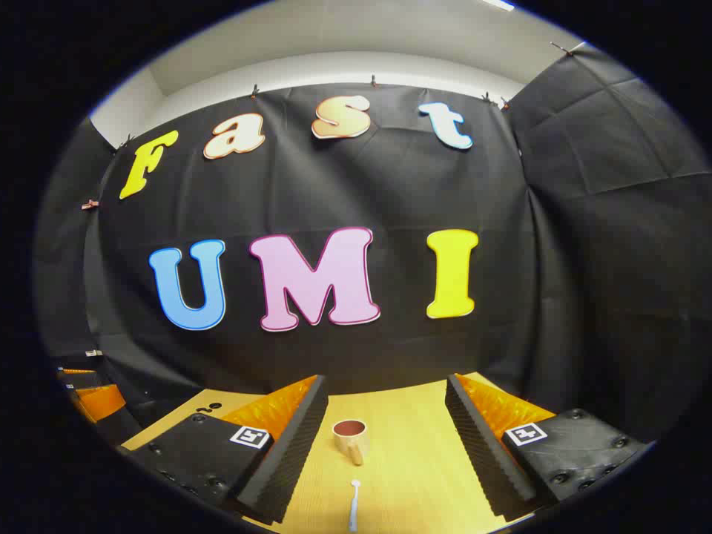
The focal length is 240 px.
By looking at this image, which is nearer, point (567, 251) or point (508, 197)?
point (567, 251)

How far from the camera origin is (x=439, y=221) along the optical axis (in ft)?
2.284

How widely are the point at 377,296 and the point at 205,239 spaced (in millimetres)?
562

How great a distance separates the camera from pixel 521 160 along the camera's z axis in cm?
73.4

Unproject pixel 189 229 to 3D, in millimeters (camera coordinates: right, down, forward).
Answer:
(-535, -137, 616)

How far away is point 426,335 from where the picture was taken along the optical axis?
0.699 meters

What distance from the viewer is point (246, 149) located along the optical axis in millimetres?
636

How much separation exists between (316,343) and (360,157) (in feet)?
2.155

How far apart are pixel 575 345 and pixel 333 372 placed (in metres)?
0.846

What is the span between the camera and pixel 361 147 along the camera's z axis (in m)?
0.674

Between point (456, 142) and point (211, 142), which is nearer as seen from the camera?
point (211, 142)

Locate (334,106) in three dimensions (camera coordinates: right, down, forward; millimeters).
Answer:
(-98, -644, 661)

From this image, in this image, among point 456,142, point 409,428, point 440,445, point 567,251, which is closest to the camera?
point 440,445

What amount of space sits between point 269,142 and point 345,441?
93.9 centimetres

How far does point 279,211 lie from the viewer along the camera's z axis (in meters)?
0.650

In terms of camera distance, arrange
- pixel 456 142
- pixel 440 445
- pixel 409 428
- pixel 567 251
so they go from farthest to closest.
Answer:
1. pixel 456 142
2. pixel 567 251
3. pixel 409 428
4. pixel 440 445

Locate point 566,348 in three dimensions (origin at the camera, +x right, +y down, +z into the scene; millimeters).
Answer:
(729, 324, 543)

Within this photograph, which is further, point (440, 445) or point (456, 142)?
point (456, 142)

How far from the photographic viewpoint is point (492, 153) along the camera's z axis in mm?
732

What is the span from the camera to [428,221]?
27.24 inches

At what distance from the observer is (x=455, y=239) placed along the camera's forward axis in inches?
27.40

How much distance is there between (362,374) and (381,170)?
73.7 cm

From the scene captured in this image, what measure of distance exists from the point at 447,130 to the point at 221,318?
107.6 centimetres
